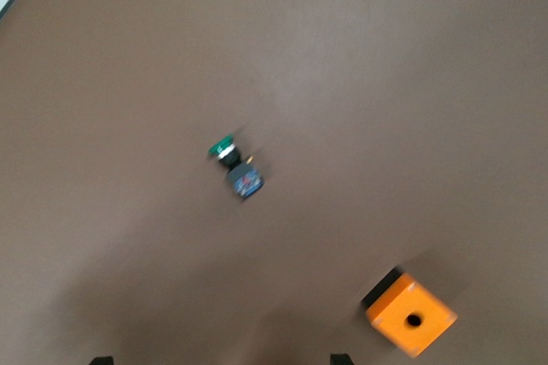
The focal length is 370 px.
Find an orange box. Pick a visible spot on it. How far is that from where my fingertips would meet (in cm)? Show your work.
Where the fingertips would meet: pixel (223, 361), depth ≈ 16.4 cm
Orange box: pixel (406, 312), depth ≈ 45.9 cm
Forward = object depth - fingertip depth = 45.9 - 16.4 = 29.5 cm
Right of the fingertips ≈ 21.1 cm
Down from the fingertips ≈ 4.6 cm
Total distance = √(forward² + right² + down²) = √(29.5² + 21.1² + 4.6²) = 36.6 cm
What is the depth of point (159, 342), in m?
0.56
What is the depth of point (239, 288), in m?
0.54
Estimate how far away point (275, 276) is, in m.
0.53
